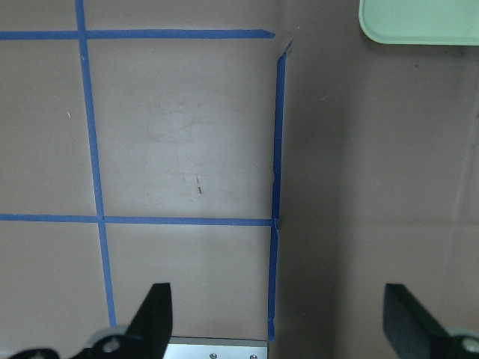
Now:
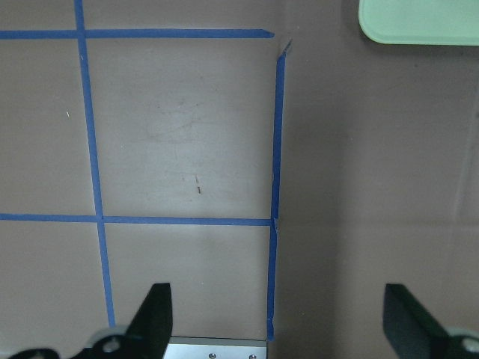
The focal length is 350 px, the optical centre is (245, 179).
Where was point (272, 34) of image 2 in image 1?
[273, 35]
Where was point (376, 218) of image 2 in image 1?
[376, 218]
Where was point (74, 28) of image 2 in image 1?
[75, 28]
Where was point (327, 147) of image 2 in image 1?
[327, 147]
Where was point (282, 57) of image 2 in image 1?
[282, 57]
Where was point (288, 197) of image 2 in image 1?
[289, 197]
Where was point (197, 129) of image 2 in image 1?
[198, 129]
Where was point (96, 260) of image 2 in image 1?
[96, 261]
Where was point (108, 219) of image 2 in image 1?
[108, 219]
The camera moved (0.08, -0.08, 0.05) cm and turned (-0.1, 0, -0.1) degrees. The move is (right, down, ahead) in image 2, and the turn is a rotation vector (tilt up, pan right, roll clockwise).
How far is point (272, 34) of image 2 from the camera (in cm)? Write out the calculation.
Match in image 1: (273, 35)
Lens distortion: small
Without the rotation = (273, 35) rotated by (0.1, 0, 0.1) degrees = (273, 34)
Disparity in x = 273 − 272 = 1 px, too small to triangulate
Depth ≈ 41.3 cm
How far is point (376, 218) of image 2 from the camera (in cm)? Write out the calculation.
Match in image 1: (376, 218)
Lens distortion: small
Without the rotation = (376, 218) rotated by (0.1, 0, 0.1) degrees = (376, 218)
Disparity in x = 376 − 376 = 0 px, too small to triangulate
Depth ≈ 47.3 cm
